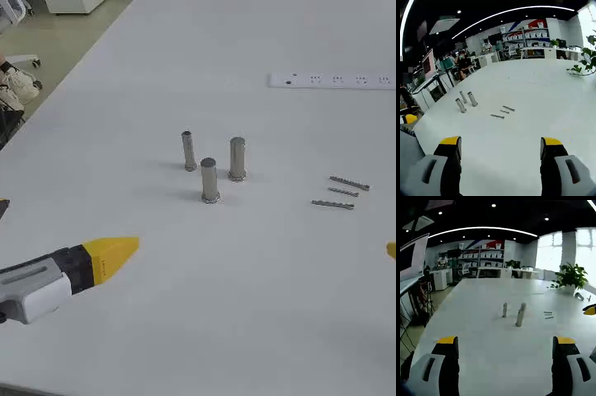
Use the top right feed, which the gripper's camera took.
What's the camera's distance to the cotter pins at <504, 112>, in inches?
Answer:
12.3 in
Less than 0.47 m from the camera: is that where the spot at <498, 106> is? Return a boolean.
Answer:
True
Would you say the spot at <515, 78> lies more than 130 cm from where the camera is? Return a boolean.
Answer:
False
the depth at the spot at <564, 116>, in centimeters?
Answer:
25.7 cm
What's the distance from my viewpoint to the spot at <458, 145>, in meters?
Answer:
0.113 m
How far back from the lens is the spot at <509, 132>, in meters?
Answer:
0.242 m
